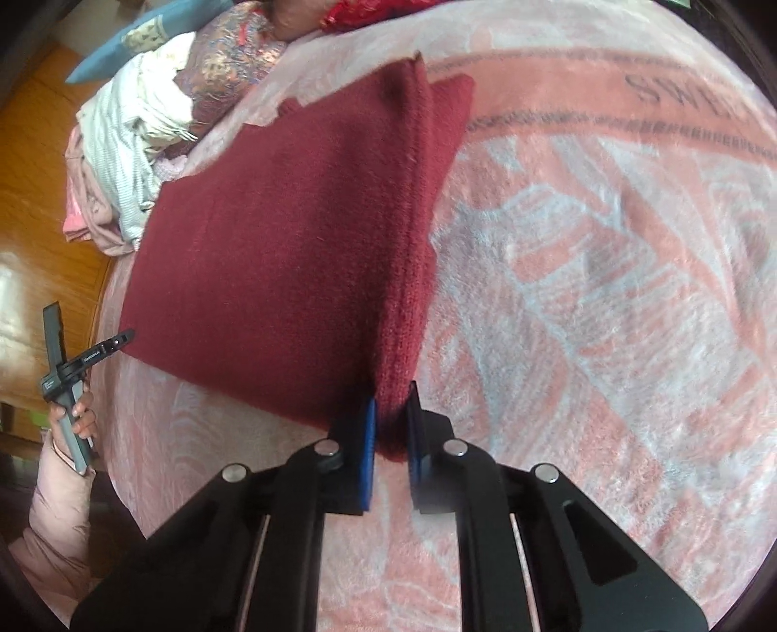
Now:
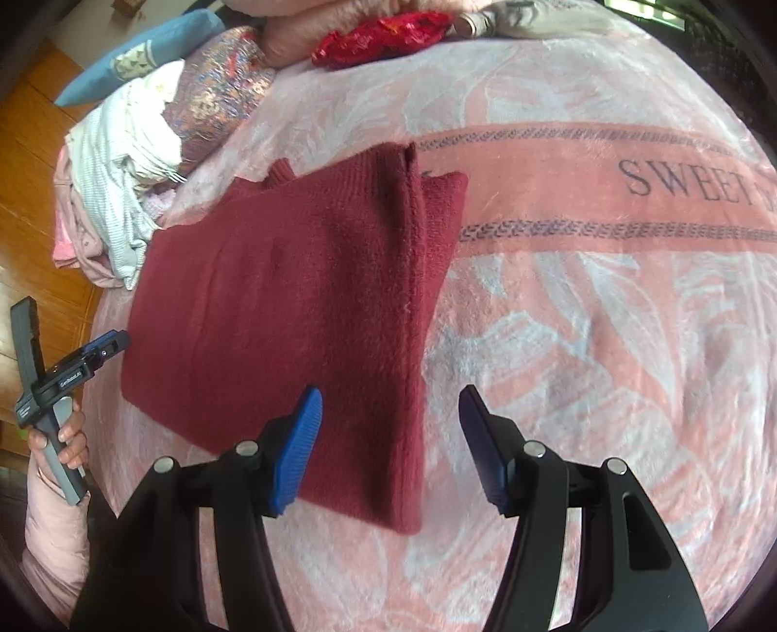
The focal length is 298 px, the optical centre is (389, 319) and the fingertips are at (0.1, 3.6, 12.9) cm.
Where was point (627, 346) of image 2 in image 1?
[666, 222]
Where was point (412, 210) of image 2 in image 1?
[418, 96]
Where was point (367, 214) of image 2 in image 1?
[372, 111]
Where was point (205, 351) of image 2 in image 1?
[200, 273]
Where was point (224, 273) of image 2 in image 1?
[226, 195]
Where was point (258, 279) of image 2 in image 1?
[259, 187]
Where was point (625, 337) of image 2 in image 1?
[661, 212]
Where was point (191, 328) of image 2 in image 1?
[188, 254]
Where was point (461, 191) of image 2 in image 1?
[468, 89]
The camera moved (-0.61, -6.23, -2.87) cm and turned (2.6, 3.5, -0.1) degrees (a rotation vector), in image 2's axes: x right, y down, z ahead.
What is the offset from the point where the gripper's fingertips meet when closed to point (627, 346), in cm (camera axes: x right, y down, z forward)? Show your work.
Match in image 1: (666, 222)
Lens distortion: too large to triangulate
Depth by eye ≈ 13.8 cm
Right of the camera ≈ 14.4 cm
Down from the camera ≈ 1.7 cm
From the fingertips = (right, down, depth) - fingertips = (14.4, 1.7, 13.8) - (0.1, 3.6, 12.9) = (14.3, -1.9, 0.9) cm
Would the fingertips close on that exact spot? no
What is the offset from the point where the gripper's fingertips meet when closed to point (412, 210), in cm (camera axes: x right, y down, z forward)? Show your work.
Match in image 1: (418, 96)
Lens distortion: too large to triangulate
Depth by eye ≈ 18.3 cm
Right of the camera ≈ 1.5 cm
Down from the camera ≈ -7.0 cm
From the fingertips = (right, down, depth) - fingertips = (1.5, -7.0, 18.3) - (0.1, 3.6, 12.9) = (1.4, -10.6, 5.4) cm
Would the fingertips close on that exact spot? no
